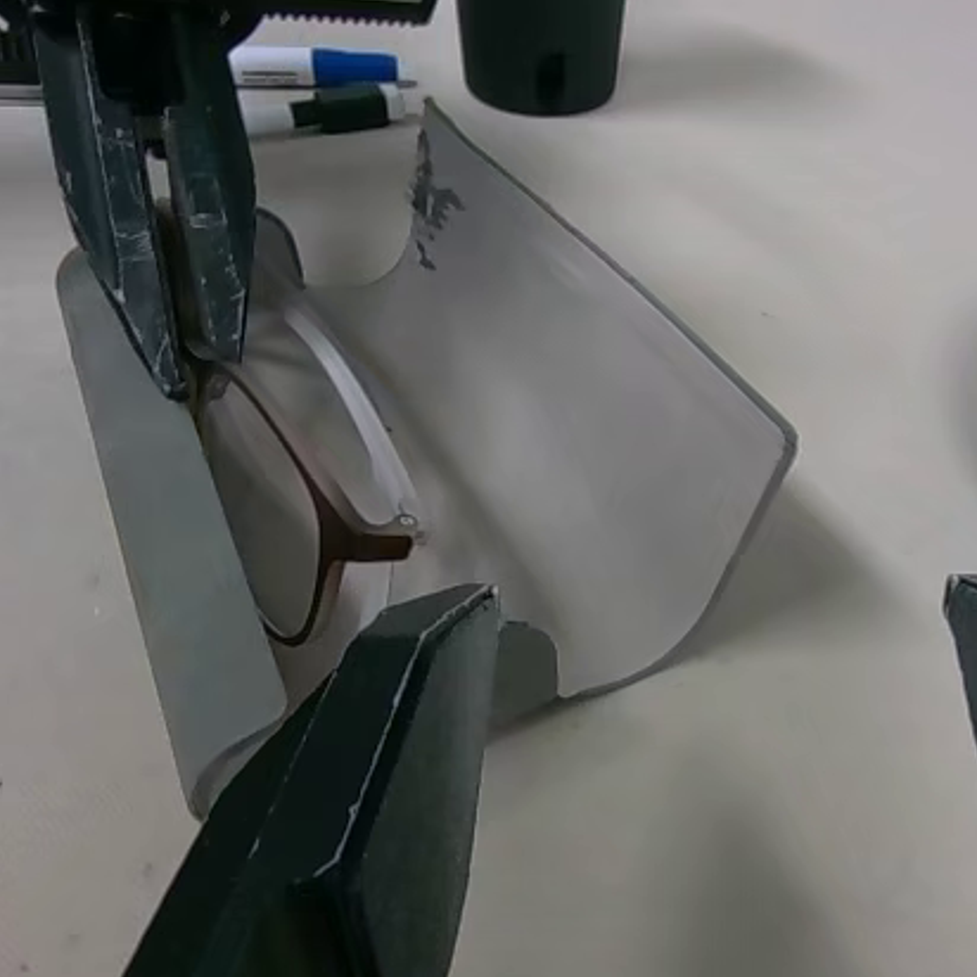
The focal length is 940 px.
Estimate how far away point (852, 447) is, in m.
0.19
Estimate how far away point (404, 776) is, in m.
0.07
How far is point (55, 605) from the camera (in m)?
0.15
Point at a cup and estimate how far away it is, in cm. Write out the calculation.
Position in the image: (544, 20)
Edges: (461, 33), (620, 33)
Apparent size = 620 - 461 = 159 px
True size ≈ 5.0 cm
Distance from the camera = focal length · true size / apparent size = 940 · 5.0 / 159 = 29.6 cm
